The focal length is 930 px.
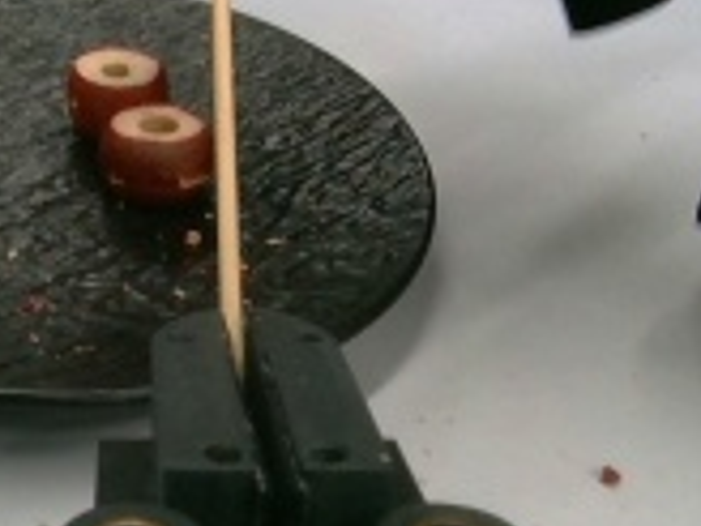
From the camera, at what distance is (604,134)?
367 mm

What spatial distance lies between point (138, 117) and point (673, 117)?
22.3 centimetres

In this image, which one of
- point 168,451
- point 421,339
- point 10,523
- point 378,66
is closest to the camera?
point 168,451

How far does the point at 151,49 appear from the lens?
0.31 metres

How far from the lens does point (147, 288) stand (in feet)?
0.73

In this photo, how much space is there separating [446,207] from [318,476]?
23.2 centimetres

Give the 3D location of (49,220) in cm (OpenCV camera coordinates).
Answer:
(-7.9, -1.2, 23.7)

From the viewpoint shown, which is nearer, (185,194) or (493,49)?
(185,194)

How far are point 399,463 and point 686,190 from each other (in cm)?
28.0

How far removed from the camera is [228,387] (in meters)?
0.09

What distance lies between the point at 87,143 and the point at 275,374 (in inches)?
7.72

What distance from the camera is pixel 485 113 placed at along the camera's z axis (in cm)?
36.1

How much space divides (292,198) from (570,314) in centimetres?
8.2

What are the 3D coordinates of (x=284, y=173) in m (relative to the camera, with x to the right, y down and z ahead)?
(-0.020, -0.026, 0.273)

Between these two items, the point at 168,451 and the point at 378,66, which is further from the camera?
the point at 378,66

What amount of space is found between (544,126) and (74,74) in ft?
0.58

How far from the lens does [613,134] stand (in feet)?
1.21

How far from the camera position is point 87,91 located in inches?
10.35

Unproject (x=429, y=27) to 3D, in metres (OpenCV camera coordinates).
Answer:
(0.030, -0.098, 0.414)

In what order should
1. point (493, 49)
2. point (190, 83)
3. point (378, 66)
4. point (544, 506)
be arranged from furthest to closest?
point (493, 49), point (378, 66), point (190, 83), point (544, 506)

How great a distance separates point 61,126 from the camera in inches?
10.81

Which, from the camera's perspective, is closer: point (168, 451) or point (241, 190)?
point (168, 451)

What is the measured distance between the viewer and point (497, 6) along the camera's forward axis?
44.7 centimetres
